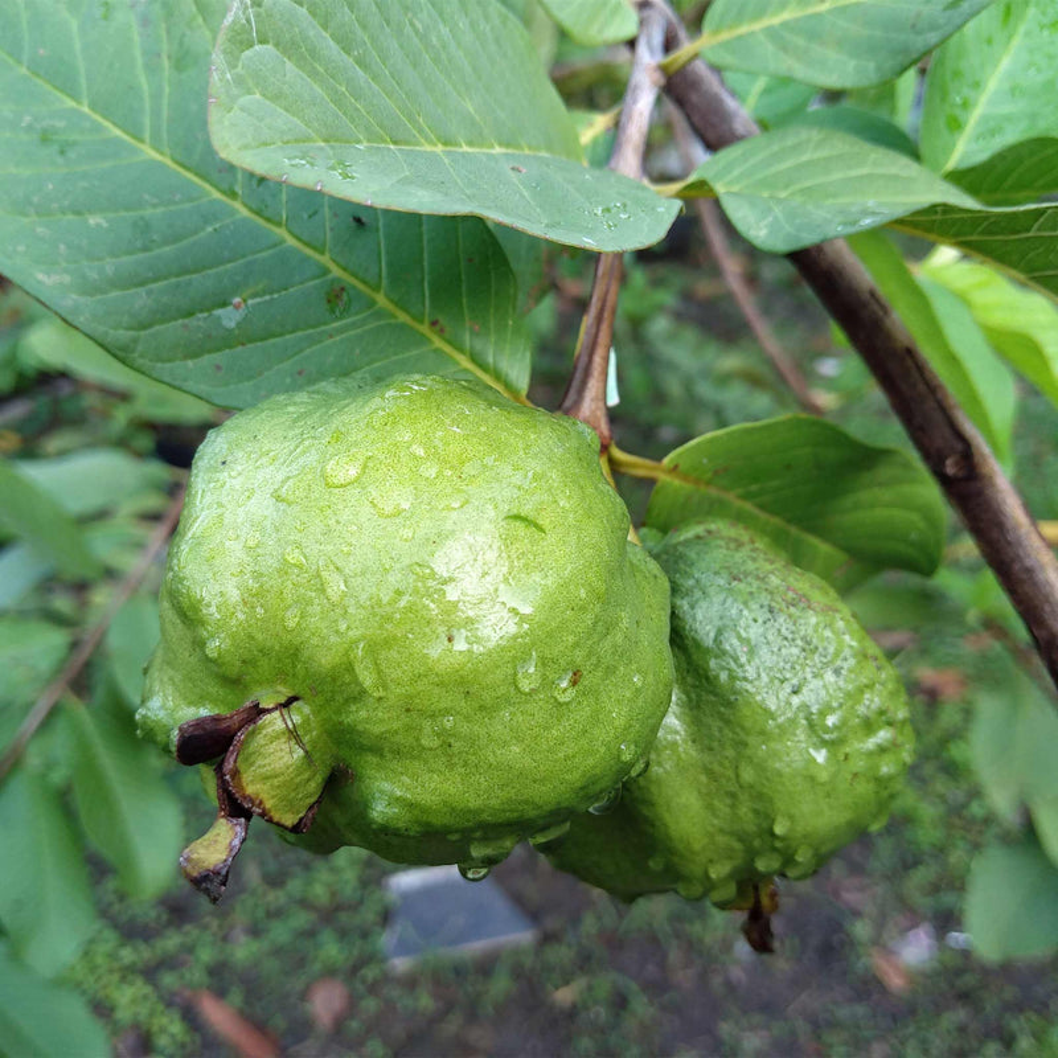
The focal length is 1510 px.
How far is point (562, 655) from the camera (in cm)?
22.1
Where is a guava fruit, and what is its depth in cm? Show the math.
Pixel: (405, 626)
Opposite edges: (163, 626), (667, 622)
Apparent size = √((667 - 163)² + (626 - 622)²) = 504 px
Real size ≈ 7.4 cm
Distance = focal length × real size / apparent size = 1510 × 7.4 / 504 = 22.2 cm
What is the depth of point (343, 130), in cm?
22.5
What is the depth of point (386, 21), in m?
0.236
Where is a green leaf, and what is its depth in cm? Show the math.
Pixel: (808, 495)
Opposite edges: (665, 463), (943, 527)
Apparent size = √((943 - 665)² + (527 - 463)²) = 285 px
Real size ≈ 5.8 cm
Distance = focal length × real size / apparent size = 1510 × 5.8 / 285 = 30.7 cm
